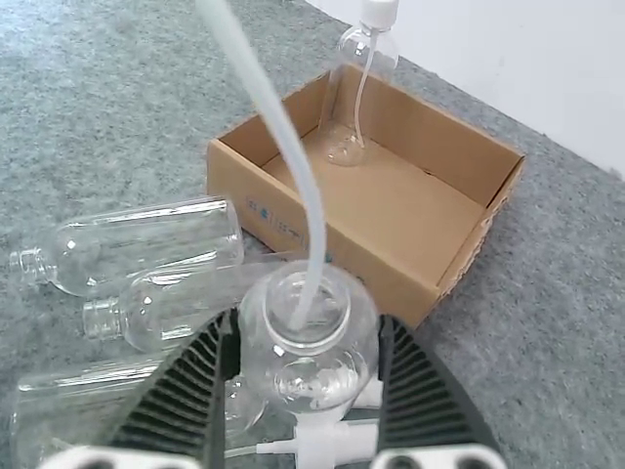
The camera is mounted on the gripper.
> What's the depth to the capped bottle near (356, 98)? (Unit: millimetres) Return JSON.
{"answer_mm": 323}
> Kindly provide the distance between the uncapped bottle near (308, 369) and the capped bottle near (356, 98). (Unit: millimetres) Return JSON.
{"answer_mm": 249}
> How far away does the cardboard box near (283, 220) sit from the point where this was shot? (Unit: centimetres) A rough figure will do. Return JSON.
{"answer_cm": 25}
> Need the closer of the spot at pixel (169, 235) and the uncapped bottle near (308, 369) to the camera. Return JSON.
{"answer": "uncapped bottle near (308, 369)"}
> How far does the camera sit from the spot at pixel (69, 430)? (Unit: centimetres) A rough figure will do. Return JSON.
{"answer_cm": 20}
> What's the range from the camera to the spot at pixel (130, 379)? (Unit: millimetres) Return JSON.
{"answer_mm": 215}
